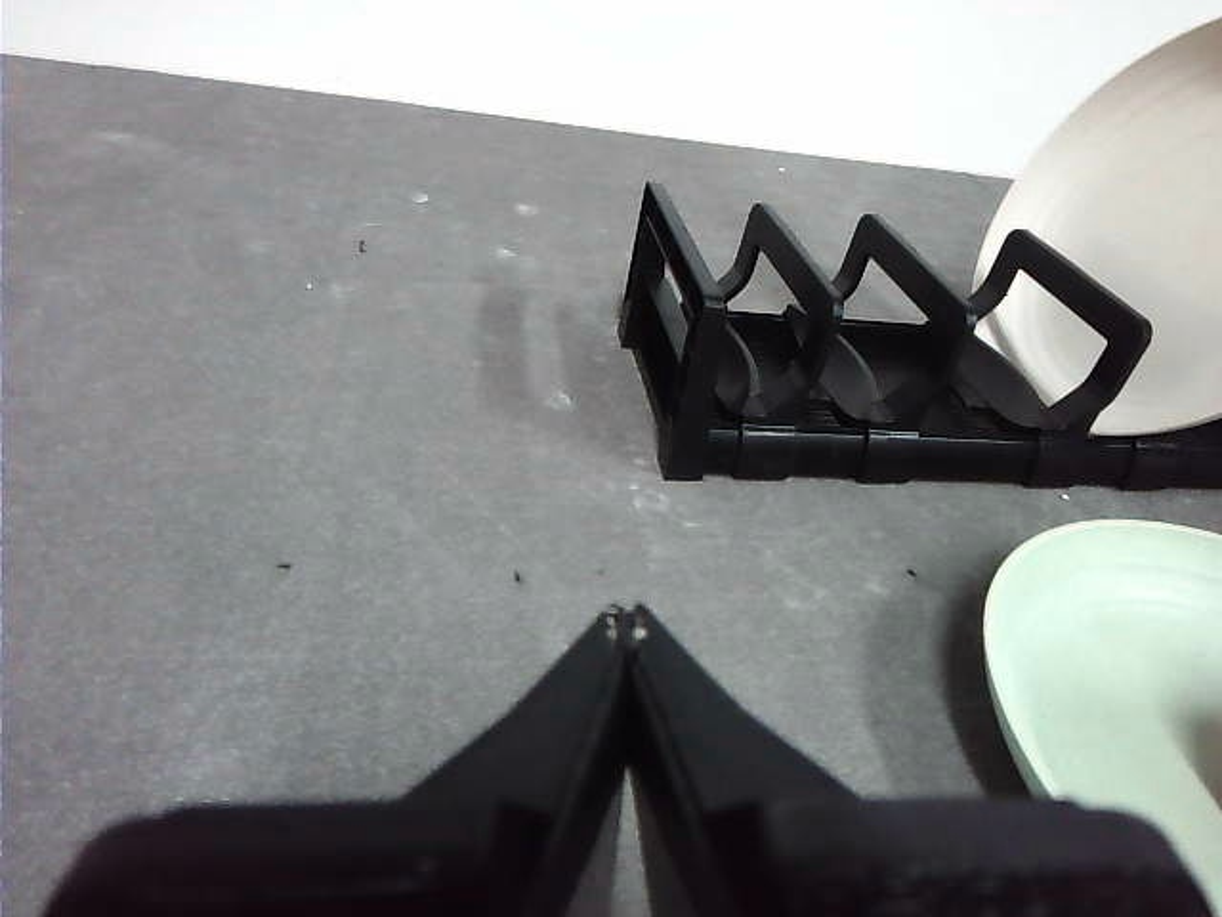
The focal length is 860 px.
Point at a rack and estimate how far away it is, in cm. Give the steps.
Pixel: (808, 390)
Opposite edges: (619, 330), (1148, 341)
Size in pixels = sqrt((1148 - 619)^2 + (341 - 330)^2) = 529 px
Real size: about 22.5 cm
Distance from the camera = focal length * real size / size in pixels = 860 * 22.5 / 529 = 36.6 cm
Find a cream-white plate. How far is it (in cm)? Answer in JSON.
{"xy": [1100, 610], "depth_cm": 31.1}
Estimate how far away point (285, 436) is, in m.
0.326
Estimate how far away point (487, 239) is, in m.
0.501
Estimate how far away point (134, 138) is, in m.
0.534
